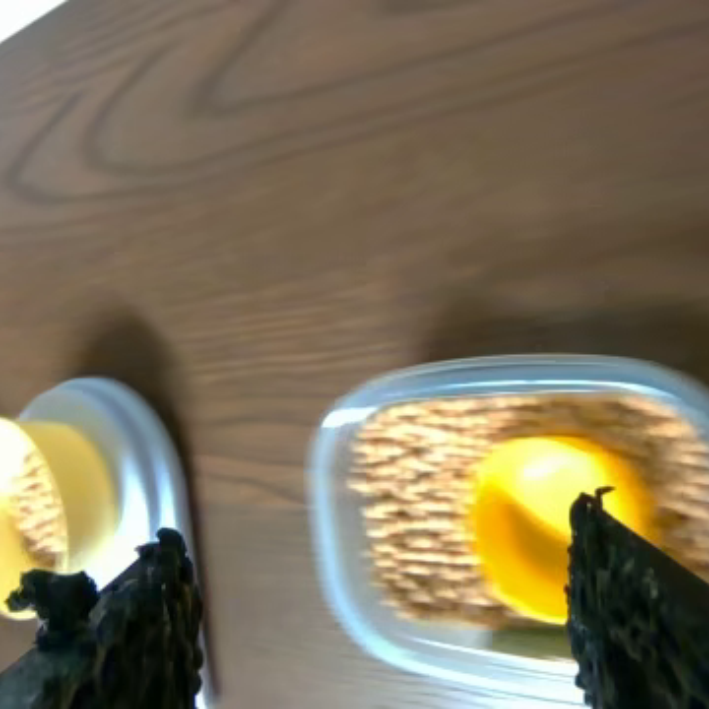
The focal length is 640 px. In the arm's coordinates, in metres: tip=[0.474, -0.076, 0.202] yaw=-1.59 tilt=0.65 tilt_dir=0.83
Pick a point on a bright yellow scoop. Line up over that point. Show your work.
Bright yellow scoop: pixel (534, 473)
Going straight down, the gripper lands at: (578, 444)
Error right in the image ≈ -0.016 m
Error up in the image ≈ -0.012 m
Image right, in the arm's axes = (cos(yaw), sin(yaw)) = (cos(-1.59), sin(-1.59)) = (-0.019, -1.000)
Image up, in the arm's axes = (-sin(yaw), cos(yaw)) = (1.000, -0.019)
Move = error right × image right + error up × image up = -0.016 × (-0.019, -1.000) + (-0.012) × (1.000, -0.019) = (-0.012, 0.016) m
Goal = tip + move = (0.474, -0.076) + (-0.012, 0.016) = (0.462, -0.060) m
Length of the move = √((-0.012)² + 0.016²) = 0.02000 m
Lined up before moving (within 0.02 m)? 0.02000 ≥ 0.02, so no
